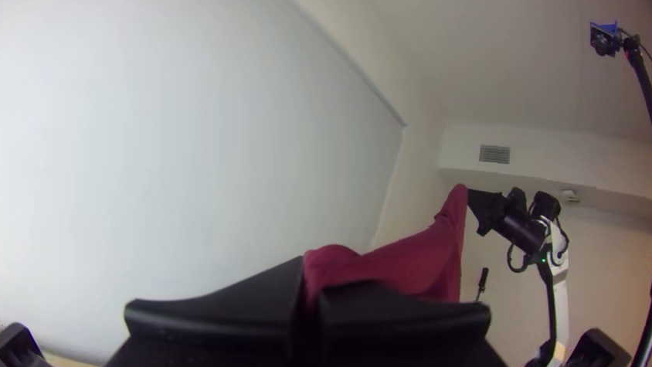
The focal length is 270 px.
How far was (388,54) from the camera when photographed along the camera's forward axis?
4.010ft

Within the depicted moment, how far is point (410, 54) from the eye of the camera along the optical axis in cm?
129.1

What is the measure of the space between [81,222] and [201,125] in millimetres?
407

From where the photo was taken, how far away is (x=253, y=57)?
2.396ft

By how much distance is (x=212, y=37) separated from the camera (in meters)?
0.624

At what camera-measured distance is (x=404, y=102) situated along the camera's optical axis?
4.547 feet

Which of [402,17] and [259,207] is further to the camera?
[402,17]

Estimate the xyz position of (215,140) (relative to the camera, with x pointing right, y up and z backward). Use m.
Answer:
(-0.299, 0.121, -0.678)

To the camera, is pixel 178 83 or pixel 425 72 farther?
pixel 425 72

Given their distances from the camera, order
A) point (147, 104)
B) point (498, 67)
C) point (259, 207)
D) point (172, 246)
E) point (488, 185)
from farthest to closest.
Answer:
1. point (488, 185)
2. point (498, 67)
3. point (259, 207)
4. point (172, 246)
5. point (147, 104)

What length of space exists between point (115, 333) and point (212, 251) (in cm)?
39.1

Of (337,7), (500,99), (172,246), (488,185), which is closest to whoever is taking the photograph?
(172,246)

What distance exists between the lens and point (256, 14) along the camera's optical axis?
71.0cm

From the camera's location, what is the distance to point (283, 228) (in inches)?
34.49

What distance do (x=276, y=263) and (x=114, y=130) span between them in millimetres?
655

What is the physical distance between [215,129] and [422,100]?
4.362 ft

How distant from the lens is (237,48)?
0.688m

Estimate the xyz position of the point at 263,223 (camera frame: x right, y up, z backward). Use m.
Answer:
(-0.195, -0.127, -0.818)

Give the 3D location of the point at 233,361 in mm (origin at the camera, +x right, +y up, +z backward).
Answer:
(-15, -29, -34)

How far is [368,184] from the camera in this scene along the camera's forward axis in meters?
1.222

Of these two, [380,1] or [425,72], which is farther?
[425,72]

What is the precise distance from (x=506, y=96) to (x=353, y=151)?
41.31 inches

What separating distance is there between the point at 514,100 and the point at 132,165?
71.58 inches
